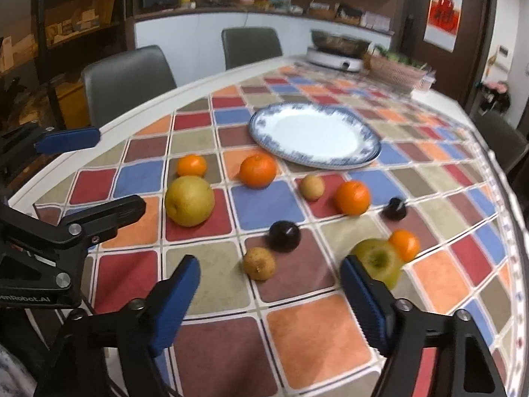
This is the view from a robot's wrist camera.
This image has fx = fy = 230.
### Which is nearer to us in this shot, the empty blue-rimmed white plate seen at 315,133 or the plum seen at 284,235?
Going with the plum.

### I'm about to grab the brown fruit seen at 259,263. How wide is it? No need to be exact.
Close to 3 centimeters.

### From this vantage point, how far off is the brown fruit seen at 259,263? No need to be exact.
I'd say 17 centimeters.

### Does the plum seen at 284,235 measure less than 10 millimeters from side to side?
nope

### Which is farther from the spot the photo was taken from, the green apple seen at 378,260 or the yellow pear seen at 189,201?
The yellow pear, it's more distant.

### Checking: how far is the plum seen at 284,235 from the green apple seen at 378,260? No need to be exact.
Approximately 8 centimeters.

